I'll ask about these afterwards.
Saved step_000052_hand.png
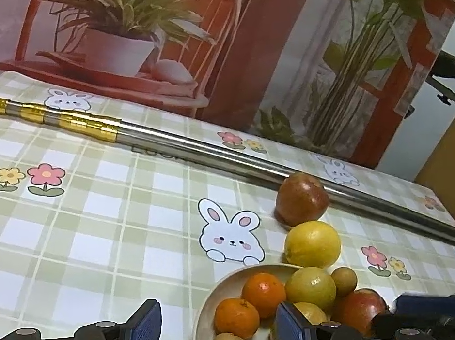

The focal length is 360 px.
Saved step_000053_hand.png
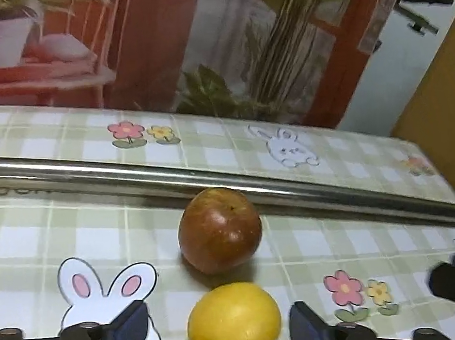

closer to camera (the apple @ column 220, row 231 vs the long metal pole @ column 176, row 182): The apple.
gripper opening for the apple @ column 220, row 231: 6 cm.
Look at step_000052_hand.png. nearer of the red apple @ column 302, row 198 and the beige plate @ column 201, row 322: The beige plate.
